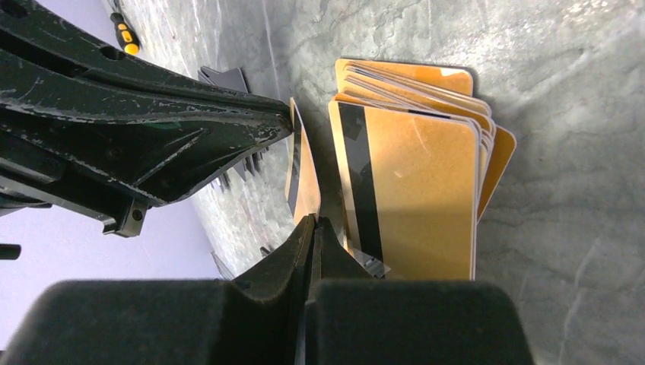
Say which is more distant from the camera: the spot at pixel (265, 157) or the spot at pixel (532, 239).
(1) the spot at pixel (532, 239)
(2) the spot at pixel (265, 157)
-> 2
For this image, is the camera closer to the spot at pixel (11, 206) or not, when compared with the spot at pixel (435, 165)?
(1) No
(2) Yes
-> 1
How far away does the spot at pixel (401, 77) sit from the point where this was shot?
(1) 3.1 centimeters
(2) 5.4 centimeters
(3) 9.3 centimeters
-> 3
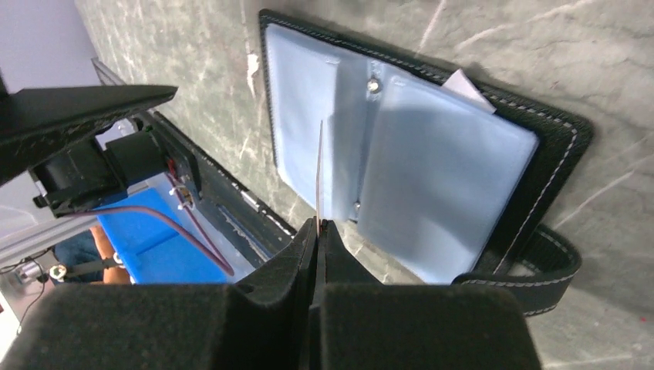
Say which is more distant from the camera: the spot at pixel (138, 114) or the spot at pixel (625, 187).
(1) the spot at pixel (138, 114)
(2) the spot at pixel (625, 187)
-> 1
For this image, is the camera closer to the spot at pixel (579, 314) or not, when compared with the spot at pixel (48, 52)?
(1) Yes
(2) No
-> 1
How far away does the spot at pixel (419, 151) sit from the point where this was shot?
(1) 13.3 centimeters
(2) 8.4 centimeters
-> 1
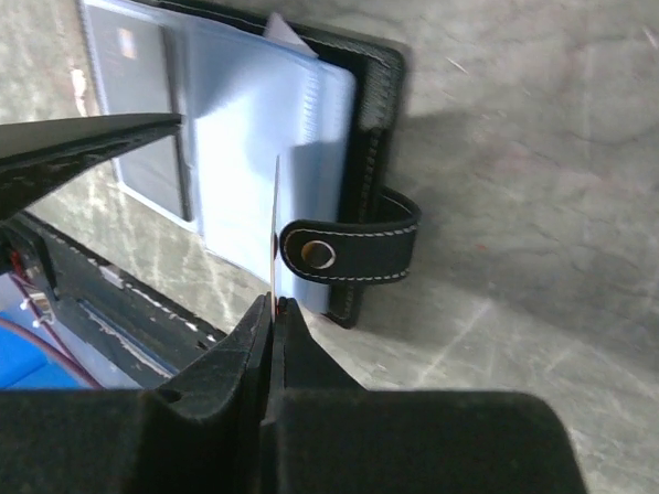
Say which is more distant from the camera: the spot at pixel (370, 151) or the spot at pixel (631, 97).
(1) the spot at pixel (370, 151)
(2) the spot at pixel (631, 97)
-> 1
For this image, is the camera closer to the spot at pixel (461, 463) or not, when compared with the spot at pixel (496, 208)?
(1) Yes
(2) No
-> 1
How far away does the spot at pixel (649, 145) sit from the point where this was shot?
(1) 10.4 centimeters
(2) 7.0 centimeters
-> 1
